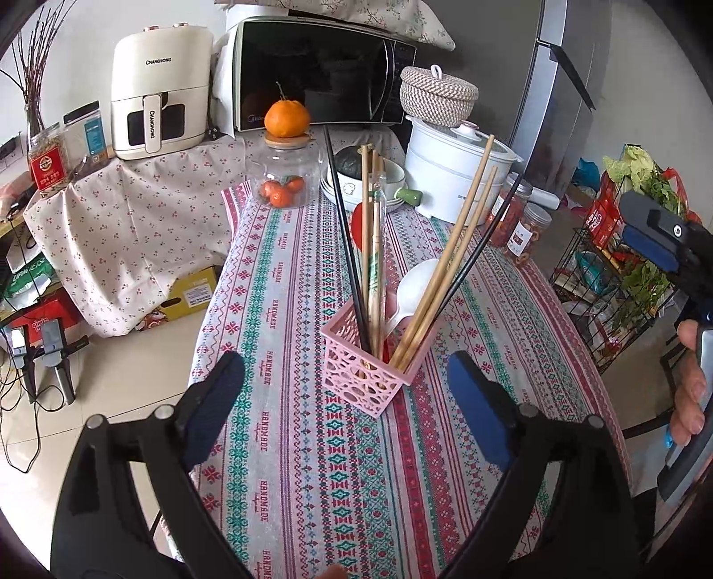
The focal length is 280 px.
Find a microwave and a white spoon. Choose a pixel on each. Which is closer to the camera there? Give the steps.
Microwave: pixel (340, 69), depth ≈ 47.4 cm
White spoon: pixel (412, 288), depth ≈ 21.7 cm
Compare the depths: 21.7 < 47.4
Closer: white spoon
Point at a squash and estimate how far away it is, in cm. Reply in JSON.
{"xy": [288, 119], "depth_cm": 39.5}
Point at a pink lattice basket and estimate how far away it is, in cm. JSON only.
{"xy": [370, 393], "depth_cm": 22.2}
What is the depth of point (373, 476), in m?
0.20
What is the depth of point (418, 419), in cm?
24.8
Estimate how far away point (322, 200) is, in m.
0.52
